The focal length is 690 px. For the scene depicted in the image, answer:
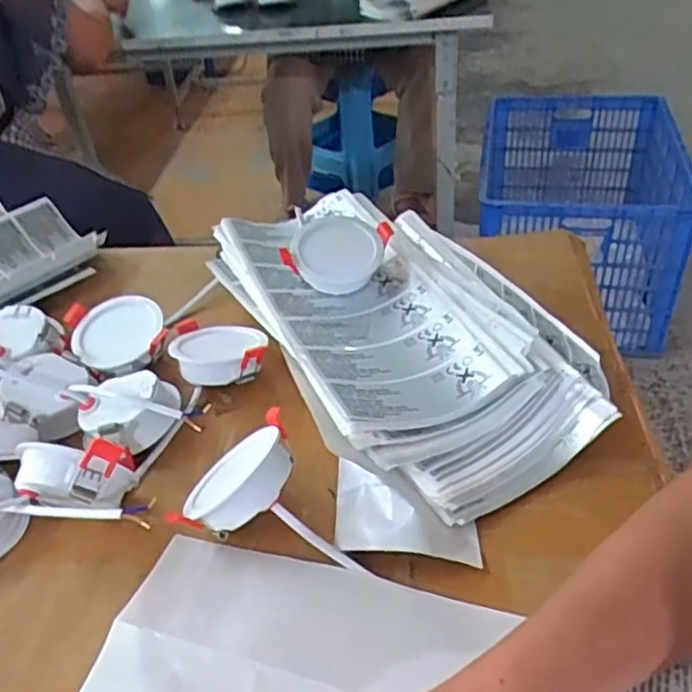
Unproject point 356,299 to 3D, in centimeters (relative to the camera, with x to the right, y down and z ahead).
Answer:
(0.8, -3.6, 54.2)

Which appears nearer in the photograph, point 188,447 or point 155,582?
point 155,582

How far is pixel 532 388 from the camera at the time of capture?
0.450 m

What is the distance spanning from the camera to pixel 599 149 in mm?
2234

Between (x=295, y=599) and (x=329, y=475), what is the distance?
0.097 metres

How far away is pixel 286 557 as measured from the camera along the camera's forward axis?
0.397m

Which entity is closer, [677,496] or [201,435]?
[677,496]

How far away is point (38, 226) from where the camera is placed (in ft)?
2.330

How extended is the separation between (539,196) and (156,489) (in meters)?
2.215

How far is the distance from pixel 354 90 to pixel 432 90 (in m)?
0.771

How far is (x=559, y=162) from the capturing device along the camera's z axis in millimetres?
2314

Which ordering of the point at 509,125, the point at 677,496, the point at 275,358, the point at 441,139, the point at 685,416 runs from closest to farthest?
1. the point at 677,496
2. the point at 275,358
3. the point at 685,416
4. the point at 441,139
5. the point at 509,125

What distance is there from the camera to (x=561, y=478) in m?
0.432

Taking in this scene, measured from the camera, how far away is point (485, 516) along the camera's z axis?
41.1 cm

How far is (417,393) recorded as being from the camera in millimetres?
452

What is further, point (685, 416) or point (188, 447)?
point (685, 416)

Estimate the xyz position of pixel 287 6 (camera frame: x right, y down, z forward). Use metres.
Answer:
(-0.125, -0.729, 1.479)

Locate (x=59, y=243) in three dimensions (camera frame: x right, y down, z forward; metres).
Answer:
(-0.297, -0.107, 0.716)

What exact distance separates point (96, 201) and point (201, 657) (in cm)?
116.8

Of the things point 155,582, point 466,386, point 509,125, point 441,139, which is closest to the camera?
point 155,582

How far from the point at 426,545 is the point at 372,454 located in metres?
0.066

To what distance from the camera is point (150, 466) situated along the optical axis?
47.3 cm

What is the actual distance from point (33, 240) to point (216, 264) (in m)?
0.228
